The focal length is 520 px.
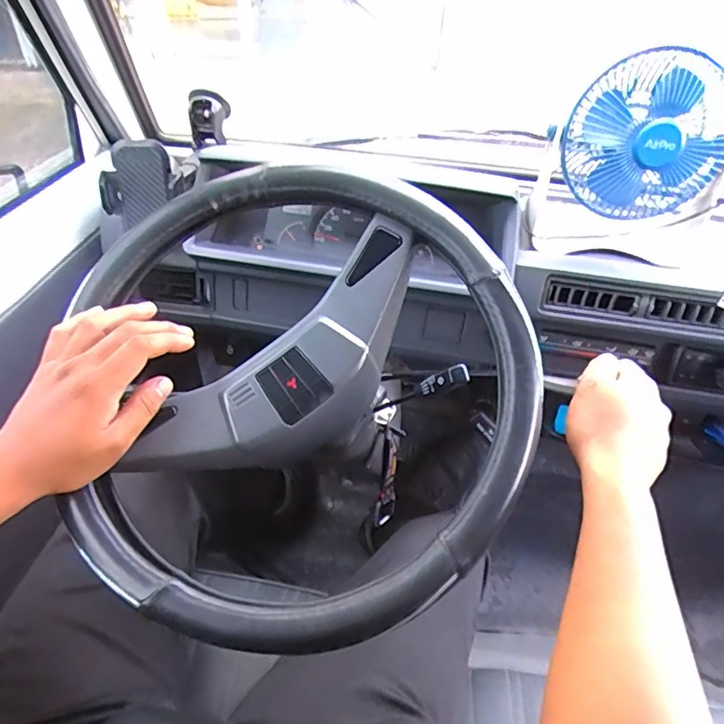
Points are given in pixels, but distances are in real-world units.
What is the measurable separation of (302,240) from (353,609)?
1.457 ft

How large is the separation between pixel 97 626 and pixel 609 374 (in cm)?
49.8

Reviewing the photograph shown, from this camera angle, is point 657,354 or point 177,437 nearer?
point 177,437

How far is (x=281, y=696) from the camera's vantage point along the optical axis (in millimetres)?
465

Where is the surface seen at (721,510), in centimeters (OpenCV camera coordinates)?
(72.6, 30.0, 105.5)

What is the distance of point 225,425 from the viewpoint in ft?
1.435

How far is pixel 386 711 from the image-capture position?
43.1cm

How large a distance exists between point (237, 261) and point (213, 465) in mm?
269

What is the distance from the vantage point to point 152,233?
0.445 meters

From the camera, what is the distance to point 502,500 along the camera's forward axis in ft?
1.261

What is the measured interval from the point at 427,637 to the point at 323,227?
1.531ft

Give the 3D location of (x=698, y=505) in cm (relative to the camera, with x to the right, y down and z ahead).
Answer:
(69.0, 29.3, 106.9)

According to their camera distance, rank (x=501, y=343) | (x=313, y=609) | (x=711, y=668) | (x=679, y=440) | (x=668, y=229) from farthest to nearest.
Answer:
(x=711, y=668), (x=679, y=440), (x=668, y=229), (x=501, y=343), (x=313, y=609)

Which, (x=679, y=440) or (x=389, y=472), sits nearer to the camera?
(x=389, y=472)

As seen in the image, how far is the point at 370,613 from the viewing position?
0.368m

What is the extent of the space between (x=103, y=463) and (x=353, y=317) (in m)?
0.225

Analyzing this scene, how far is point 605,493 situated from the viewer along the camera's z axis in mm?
375

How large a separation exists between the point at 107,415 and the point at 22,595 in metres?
0.247

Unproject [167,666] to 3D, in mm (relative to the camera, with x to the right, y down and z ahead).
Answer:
(-187, 293, 501)

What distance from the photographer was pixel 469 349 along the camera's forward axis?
677 mm

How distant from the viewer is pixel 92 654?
1.484 ft

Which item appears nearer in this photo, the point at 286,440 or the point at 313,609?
the point at 313,609

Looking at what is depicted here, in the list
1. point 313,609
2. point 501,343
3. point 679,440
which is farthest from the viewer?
point 679,440
